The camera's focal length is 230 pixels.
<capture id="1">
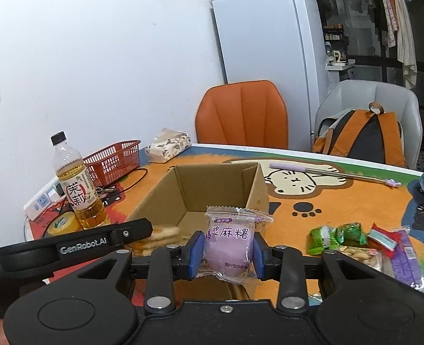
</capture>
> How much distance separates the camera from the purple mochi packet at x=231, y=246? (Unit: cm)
Approx. 12.2 cm
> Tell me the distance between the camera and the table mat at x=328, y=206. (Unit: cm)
Approx. 37.8 cm
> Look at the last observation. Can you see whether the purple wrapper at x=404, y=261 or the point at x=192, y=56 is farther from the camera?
The point at x=192, y=56
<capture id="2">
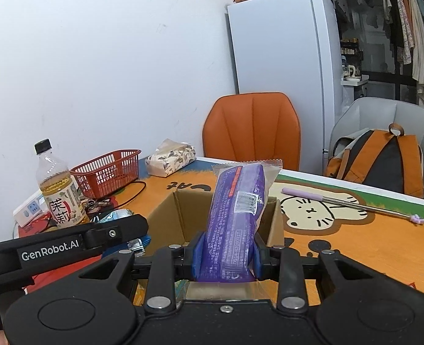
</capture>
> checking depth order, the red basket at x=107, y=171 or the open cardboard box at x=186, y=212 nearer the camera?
The open cardboard box
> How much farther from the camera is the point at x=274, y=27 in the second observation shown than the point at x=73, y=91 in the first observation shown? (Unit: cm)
25.6 cm
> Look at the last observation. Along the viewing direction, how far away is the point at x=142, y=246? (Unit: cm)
Approx. 17.7 cm
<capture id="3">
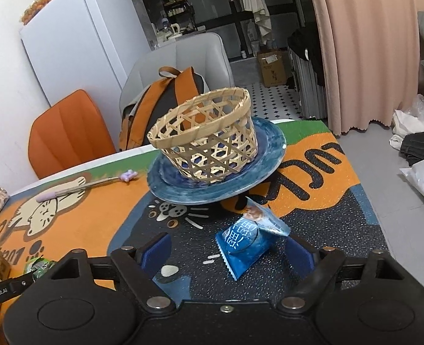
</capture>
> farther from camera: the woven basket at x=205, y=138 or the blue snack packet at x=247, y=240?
The woven basket
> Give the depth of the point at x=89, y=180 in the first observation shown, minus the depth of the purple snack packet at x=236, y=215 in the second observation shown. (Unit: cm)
28.9 cm
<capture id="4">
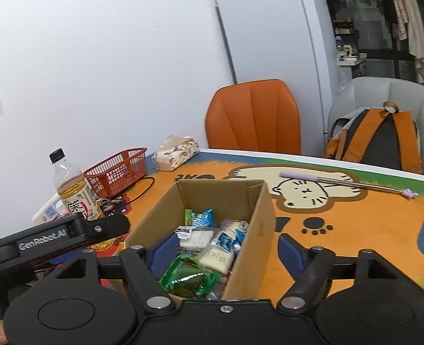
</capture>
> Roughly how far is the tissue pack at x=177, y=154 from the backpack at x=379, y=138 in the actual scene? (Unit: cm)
Approx. 66.9 cm
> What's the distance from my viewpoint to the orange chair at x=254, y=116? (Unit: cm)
Approx. 114.9 cm
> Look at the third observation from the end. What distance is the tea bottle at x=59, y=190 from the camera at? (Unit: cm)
Approx. 32.4 cm
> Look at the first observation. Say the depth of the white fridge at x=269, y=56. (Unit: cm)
Approx. 107.3 cm
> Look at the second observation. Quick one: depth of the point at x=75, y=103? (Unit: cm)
Approx. 66.7 cm
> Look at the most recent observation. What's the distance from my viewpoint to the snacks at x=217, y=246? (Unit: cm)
Approx. 29.4 cm
